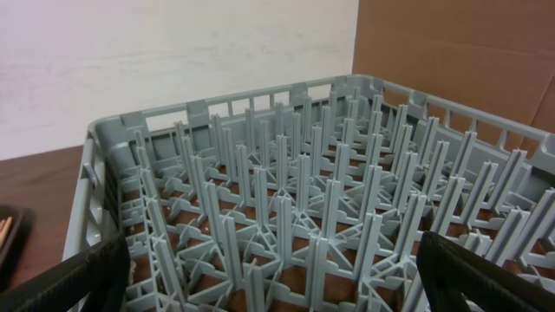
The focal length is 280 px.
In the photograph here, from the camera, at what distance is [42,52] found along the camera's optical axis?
1.491 ft

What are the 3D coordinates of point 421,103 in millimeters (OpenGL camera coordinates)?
(231, 81, -440)

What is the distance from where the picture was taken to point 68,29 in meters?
0.455

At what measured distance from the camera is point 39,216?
14.43 inches

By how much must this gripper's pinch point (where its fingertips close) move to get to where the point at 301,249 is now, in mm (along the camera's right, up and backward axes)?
(29, -66, -207)

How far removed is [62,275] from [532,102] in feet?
1.628

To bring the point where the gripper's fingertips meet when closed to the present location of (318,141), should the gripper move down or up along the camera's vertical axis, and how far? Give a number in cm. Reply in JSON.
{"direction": "up", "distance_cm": 5.4}

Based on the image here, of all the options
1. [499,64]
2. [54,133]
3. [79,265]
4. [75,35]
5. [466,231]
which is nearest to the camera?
[79,265]

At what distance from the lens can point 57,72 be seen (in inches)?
18.62

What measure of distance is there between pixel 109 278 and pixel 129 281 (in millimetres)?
10

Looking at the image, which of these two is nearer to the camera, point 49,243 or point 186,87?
point 49,243

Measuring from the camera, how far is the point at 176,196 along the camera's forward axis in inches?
15.07

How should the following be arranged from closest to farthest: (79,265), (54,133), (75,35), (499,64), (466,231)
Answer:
(79,265) → (466,231) → (499,64) → (75,35) → (54,133)

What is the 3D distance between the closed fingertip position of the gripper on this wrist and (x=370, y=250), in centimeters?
17.5

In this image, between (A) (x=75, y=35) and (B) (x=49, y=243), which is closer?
(B) (x=49, y=243)

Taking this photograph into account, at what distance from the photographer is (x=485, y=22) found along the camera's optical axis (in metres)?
0.399

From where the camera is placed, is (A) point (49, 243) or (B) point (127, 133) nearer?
(A) point (49, 243)

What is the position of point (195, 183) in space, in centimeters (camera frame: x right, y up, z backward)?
(-9.8, -3.5, -34.6)

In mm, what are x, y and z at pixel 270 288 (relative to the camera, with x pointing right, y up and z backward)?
(-4, -118, -247)

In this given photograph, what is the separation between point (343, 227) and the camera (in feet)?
1.061

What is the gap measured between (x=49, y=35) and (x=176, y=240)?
40.8 cm

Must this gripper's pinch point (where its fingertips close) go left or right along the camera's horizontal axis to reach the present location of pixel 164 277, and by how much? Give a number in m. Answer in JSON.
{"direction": "left", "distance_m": 0.086}

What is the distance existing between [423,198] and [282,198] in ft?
0.400

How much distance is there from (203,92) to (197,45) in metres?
0.093

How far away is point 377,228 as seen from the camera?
0.753 ft

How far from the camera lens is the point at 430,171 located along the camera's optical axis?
1.163 ft

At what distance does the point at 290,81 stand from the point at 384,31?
22.5 cm
